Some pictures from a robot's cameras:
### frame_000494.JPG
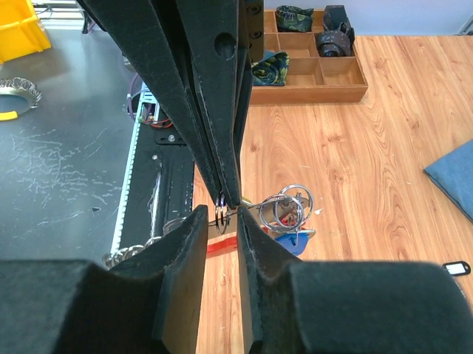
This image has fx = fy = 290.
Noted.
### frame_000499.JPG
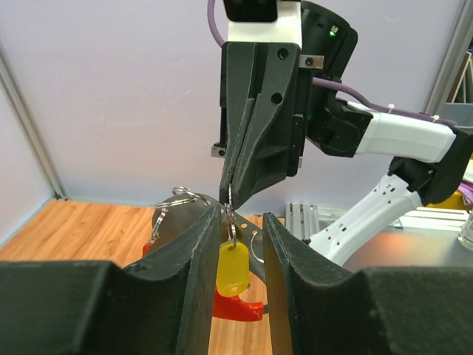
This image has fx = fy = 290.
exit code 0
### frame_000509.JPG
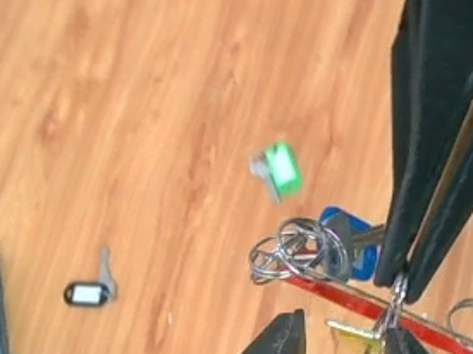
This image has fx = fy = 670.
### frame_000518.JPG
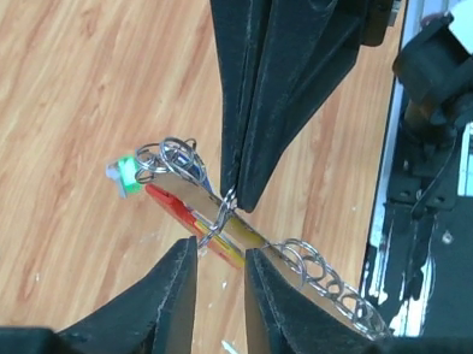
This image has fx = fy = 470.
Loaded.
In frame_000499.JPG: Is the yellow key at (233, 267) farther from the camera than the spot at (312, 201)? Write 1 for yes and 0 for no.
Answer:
0
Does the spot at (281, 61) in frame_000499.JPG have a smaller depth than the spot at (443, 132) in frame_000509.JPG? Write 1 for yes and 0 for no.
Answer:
0
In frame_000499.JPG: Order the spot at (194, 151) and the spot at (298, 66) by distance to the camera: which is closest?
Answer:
spot at (298, 66)
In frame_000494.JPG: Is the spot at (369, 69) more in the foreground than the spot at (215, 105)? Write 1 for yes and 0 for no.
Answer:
0
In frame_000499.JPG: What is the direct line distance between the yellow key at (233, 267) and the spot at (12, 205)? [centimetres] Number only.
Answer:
85.6
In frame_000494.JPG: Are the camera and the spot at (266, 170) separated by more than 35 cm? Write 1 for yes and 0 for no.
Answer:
1
